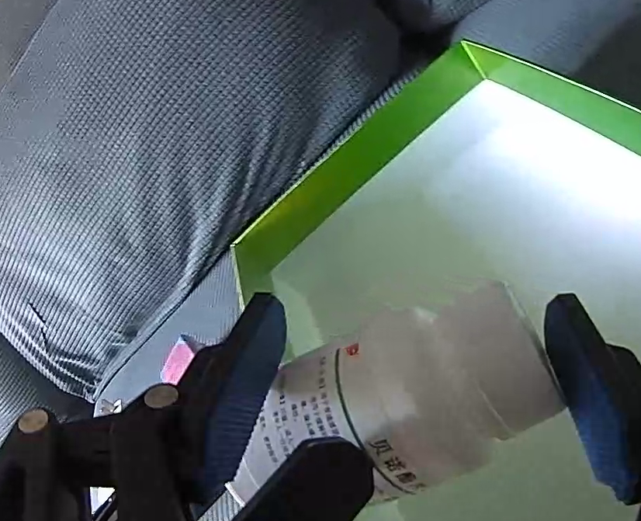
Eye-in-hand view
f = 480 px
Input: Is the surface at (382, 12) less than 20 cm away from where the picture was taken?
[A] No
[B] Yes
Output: A
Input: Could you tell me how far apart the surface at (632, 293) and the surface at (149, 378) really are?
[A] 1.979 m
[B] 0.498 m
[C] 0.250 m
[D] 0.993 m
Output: B
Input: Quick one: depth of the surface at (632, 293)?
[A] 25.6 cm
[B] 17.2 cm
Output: B
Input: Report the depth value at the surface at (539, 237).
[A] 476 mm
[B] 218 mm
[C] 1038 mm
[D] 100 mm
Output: B
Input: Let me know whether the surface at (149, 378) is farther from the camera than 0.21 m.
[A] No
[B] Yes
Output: B
